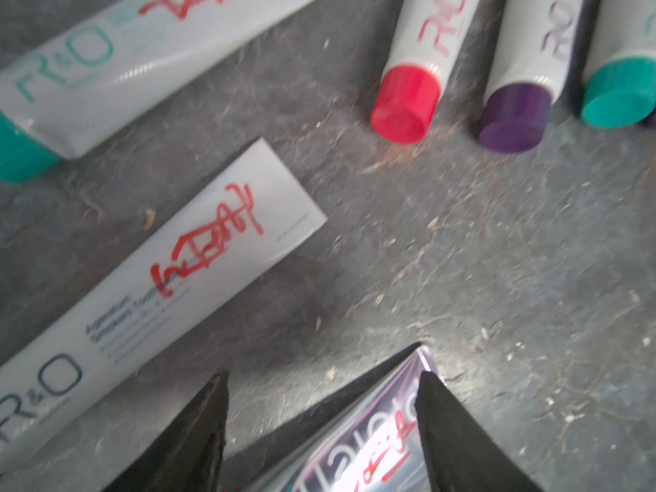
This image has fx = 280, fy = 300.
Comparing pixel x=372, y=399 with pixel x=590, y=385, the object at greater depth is pixel x=590, y=385.
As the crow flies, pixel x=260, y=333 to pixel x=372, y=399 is 0.061 metres.
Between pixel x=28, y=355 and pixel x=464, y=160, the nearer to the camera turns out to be pixel x=28, y=355.
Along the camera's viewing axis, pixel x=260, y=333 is 0.133 metres out.
